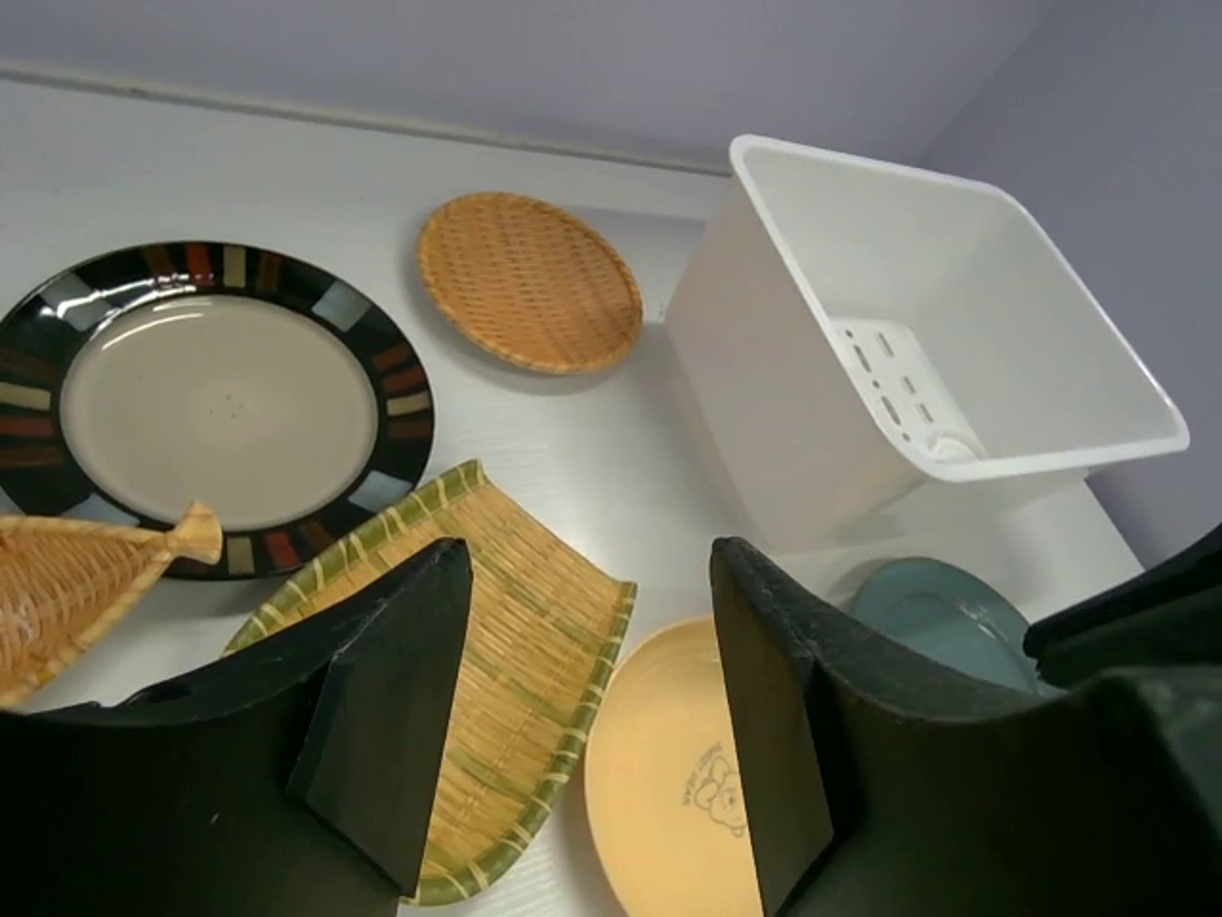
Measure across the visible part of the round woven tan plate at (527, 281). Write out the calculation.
Physical span ≈ 17.3 cm
Opposite edges: (424, 230), (636, 336)
Span in the image = √((636 − 424)² + (336 − 230)²) = 237 px
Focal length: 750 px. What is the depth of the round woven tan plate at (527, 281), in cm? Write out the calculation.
Distance = focal length × physical span / span in the image = 750 × 17.3 / 237 = 54.7 cm
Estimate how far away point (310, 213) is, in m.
0.526
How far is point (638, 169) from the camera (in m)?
0.730
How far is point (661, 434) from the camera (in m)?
0.558
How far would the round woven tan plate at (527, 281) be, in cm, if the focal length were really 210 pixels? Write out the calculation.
Distance = focal length × physical span / span in the image = 210 × 17.3 / 237 = 15.3 cm
